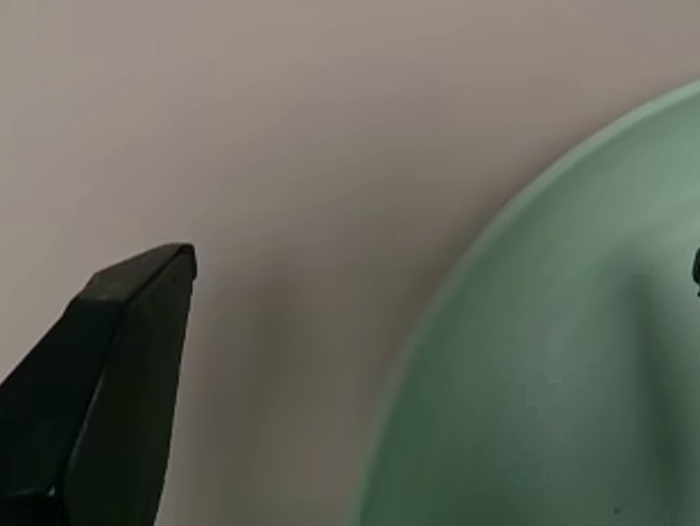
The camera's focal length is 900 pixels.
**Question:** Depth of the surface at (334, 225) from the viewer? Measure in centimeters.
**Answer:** The camera is 17.5 cm from the surface at (334, 225).

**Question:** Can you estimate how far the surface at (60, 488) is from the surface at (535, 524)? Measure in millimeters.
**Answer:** ~99 mm

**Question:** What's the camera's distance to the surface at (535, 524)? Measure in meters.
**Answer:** Estimated at 0.155 m.

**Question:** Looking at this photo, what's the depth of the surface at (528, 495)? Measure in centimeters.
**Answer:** Maybe 15.6 cm.

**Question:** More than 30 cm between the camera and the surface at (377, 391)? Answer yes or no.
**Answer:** No

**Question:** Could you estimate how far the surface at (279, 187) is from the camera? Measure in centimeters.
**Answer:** Estimated at 17.9 cm.

